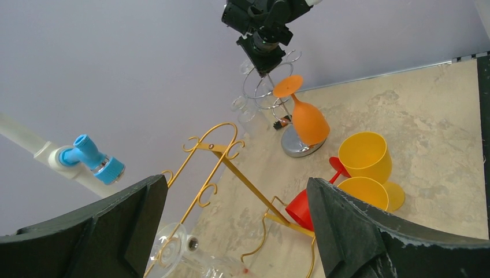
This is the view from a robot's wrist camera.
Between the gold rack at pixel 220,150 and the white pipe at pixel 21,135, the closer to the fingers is the gold rack.
